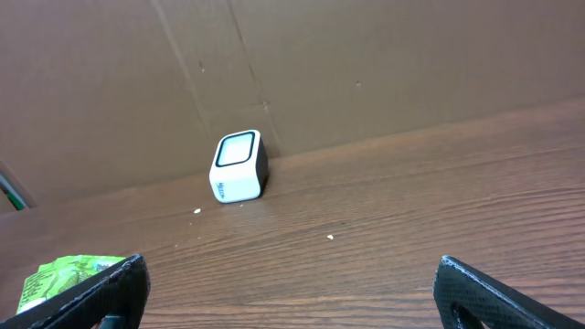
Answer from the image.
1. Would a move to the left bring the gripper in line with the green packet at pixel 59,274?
yes
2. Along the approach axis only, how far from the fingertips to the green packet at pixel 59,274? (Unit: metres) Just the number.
0.214
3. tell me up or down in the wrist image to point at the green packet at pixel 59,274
down
